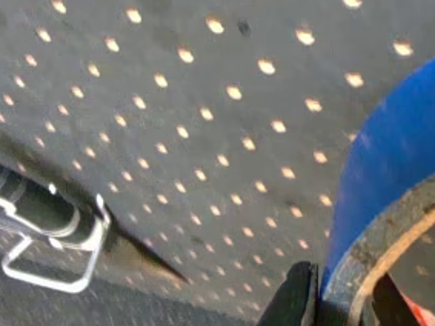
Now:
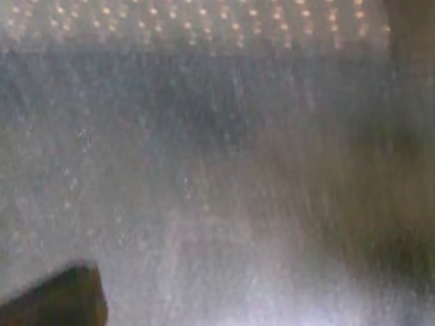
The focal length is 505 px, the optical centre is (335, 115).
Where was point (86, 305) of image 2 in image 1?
on the gripper
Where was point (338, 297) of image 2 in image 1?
out of view
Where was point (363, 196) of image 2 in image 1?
out of view
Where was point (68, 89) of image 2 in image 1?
out of view
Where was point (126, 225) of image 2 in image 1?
out of view
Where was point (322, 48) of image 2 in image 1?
out of view
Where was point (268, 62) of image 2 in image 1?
out of view
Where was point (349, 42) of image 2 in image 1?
out of view
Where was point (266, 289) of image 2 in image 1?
out of view
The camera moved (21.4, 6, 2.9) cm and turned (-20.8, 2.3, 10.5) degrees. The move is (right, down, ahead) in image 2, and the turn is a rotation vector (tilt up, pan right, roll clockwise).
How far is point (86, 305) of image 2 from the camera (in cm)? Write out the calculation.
Match in image 1: it moves with the camera, so can't triangulate
Estimated depth ≈ 9.1 cm
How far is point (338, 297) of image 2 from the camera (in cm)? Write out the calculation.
Match in image 1: out of view, so can't triangulate
Estimated depth ≈ 23.4 cm
